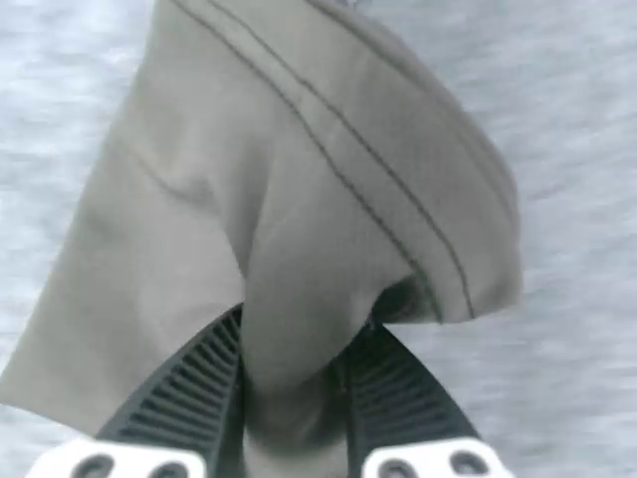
Input: Tell me how far it is between pixel <537, 340> and pixel <612, 225>. Report lengths in inches. No need to be exact.
Output: 2 inches
Input: How much is the distance from pixel <570, 352> to pixel <211, 398>, in inches? No need to be exact.
Output: 6 inches
Input: Checking: how far is pixel <553, 137> from pixel <550, 398>, in inches? No need to be exact.
Output: 4 inches
Input: In this picture, how far from the camera is pixel <537, 340>, in inches? No need to be exact.
Output: 7 inches
Input: Depth of pixel <570, 352> from the viewer, in inches? No need to be exact.
Output: 7 inches
Input: How far is pixel <599, 317> from me, looking through this camera, in inches? No need to be exact.
Output: 7 inches
Input: Estimate the distance between the camera and pixel <211, 398>. Report lengths in inches. No need to be exact.
Output: 4 inches
Input: Are the camera and pixel <612, 225> less than 10 inches apart? Yes or no?
Output: yes
